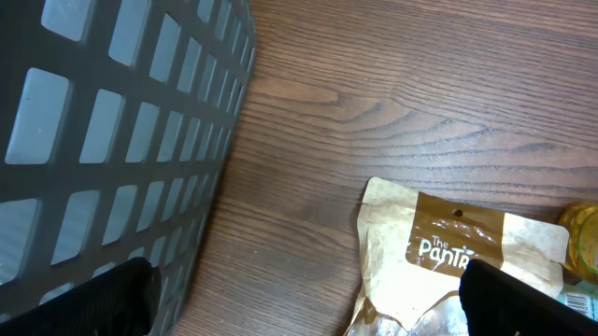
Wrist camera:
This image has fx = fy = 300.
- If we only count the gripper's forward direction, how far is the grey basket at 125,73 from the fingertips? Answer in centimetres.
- Estimated 5 centimetres.
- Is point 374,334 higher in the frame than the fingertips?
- No.
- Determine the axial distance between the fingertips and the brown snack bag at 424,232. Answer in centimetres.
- Around 12 centimetres forward.
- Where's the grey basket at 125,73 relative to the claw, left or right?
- Should be left.
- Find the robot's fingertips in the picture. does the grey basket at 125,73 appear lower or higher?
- The grey basket at 125,73 is higher in the picture.
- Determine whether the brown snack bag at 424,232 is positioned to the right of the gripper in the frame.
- Yes
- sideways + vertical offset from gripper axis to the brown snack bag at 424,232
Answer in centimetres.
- Move the gripper 10 centimetres right and 8 centimetres down.
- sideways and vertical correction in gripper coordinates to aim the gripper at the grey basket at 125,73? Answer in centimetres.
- In the gripper's own frame, pointing the fingers straight at the grey basket at 125,73 calls for a shift of 6 centimetres left and 5 centimetres up.
